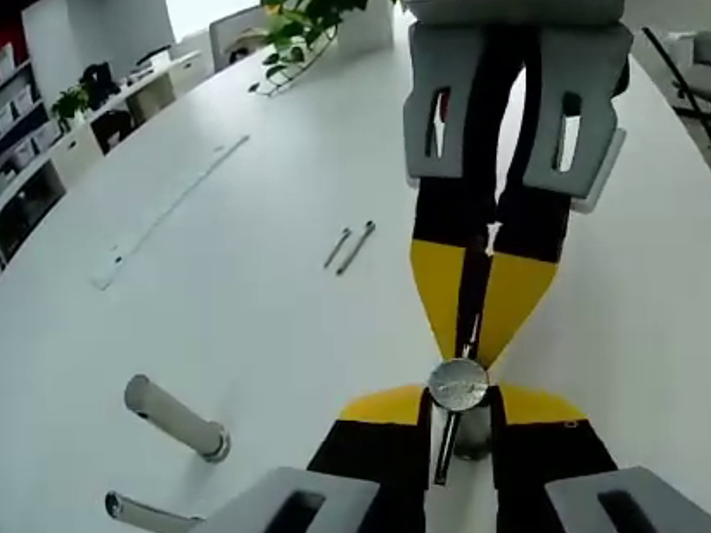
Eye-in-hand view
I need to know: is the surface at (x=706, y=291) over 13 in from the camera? no
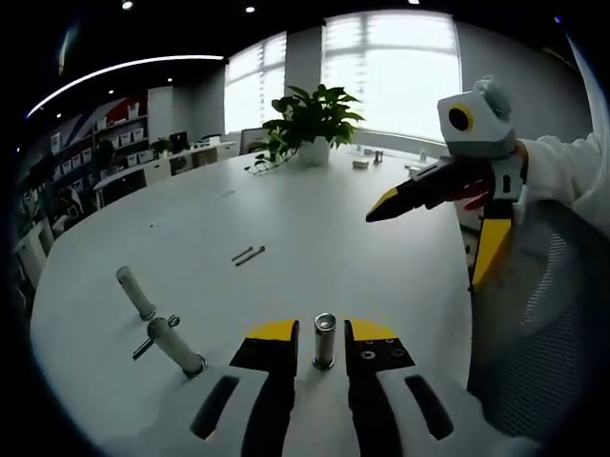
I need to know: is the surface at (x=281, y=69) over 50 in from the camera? yes
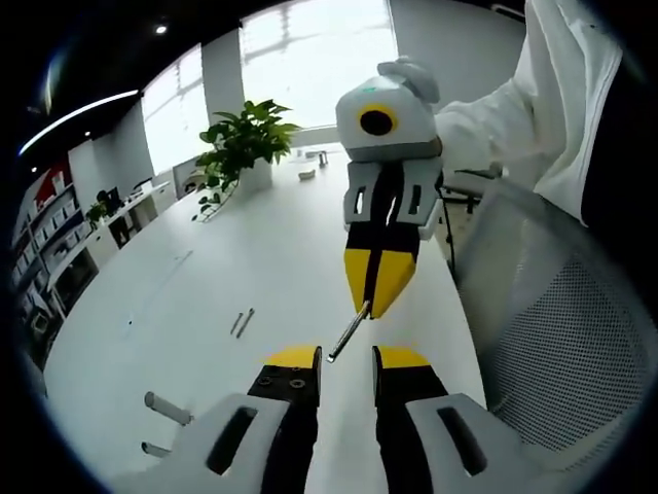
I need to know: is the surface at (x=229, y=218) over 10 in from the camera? yes
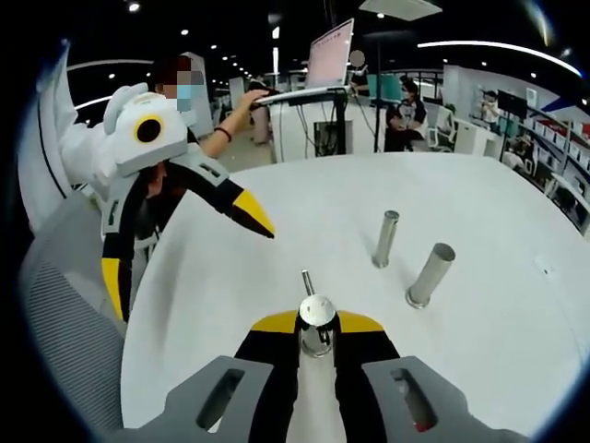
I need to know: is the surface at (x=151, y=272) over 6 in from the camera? yes
